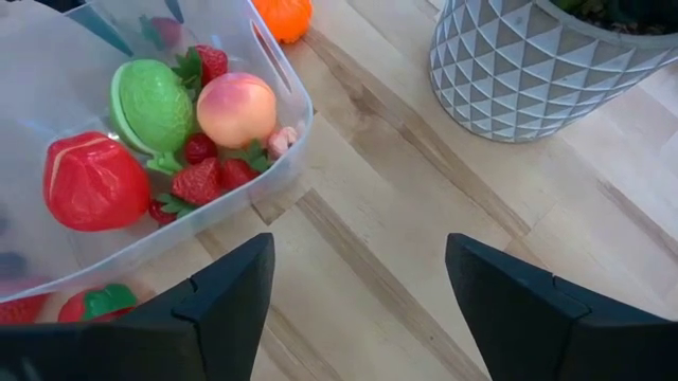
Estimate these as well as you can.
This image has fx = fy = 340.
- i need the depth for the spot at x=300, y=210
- 0.256m.
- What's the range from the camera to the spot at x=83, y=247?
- 0.244m.
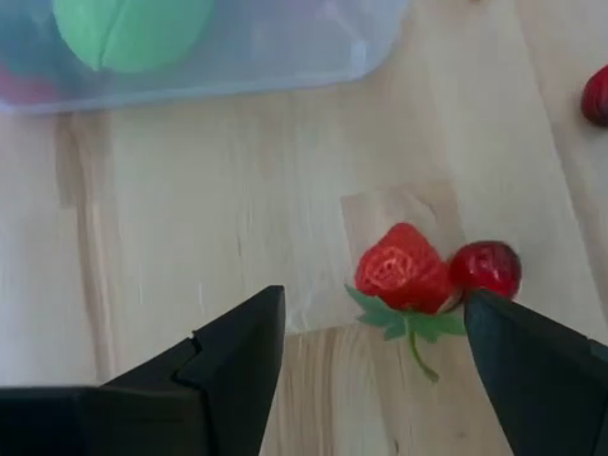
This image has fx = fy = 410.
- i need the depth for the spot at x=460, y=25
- 0.166m.
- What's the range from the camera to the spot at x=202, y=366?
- 0.065m.
